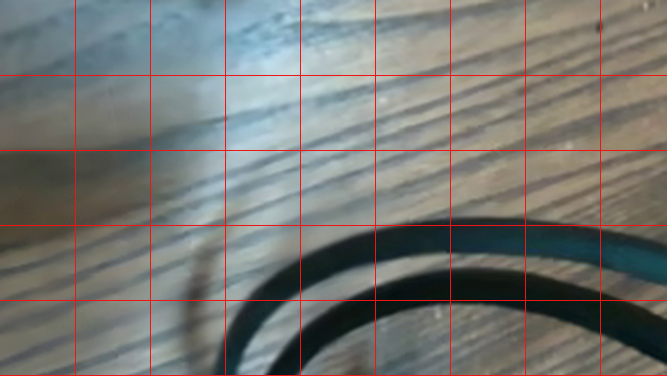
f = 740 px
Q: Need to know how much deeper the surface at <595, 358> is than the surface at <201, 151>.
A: 3.0cm
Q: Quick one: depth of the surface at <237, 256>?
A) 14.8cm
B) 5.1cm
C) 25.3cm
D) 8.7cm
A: A) 14.8cm
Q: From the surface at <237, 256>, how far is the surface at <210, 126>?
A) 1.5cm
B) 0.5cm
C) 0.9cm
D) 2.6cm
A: D) 2.6cm
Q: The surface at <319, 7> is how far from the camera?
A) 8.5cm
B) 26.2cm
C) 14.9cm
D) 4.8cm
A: C) 14.9cm
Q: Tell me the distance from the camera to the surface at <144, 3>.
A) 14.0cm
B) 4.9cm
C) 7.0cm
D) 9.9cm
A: A) 14.0cm
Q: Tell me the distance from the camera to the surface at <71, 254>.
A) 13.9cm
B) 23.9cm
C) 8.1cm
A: A) 13.9cm
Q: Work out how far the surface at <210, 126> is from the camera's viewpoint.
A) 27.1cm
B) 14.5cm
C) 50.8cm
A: B) 14.5cm
